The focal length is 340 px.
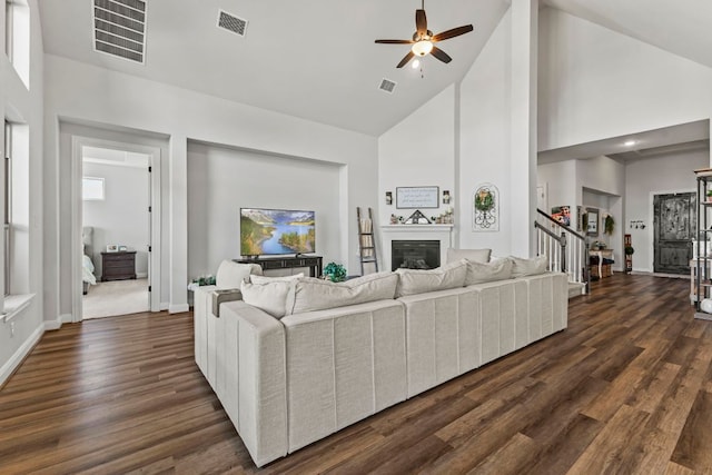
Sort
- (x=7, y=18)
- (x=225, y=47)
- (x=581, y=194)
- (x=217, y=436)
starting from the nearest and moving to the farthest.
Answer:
(x=217, y=436) < (x=7, y=18) < (x=225, y=47) < (x=581, y=194)

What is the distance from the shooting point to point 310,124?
6.29m

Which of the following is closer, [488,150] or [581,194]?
[488,150]

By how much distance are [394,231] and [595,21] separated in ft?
16.0

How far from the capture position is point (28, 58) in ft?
10.9

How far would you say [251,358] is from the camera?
1634mm

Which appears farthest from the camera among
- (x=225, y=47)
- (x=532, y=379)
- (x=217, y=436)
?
(x=225, y=47)

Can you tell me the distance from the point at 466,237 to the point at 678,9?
4206 millimetres

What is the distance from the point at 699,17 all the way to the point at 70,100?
7173 millimetres

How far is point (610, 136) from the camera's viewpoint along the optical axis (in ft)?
18.3

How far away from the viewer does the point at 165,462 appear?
1.68 meters

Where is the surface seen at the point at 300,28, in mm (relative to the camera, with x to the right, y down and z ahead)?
(-751, -2851, 4605)

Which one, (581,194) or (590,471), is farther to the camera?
(581,194)

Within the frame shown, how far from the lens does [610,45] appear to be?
18.4ft

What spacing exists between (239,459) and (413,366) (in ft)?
3.78

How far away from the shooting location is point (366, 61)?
5.49 m

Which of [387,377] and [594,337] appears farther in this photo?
[594,337]

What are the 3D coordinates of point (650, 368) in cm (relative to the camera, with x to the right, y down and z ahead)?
(241, 108, 277)

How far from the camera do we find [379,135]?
731 cm

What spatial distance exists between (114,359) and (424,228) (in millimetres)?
5373

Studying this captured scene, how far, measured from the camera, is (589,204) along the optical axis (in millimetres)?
8953

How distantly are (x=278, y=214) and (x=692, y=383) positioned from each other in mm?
5409

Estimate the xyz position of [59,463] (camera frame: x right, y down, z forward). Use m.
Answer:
(-1.48, 1.13, 1.69)
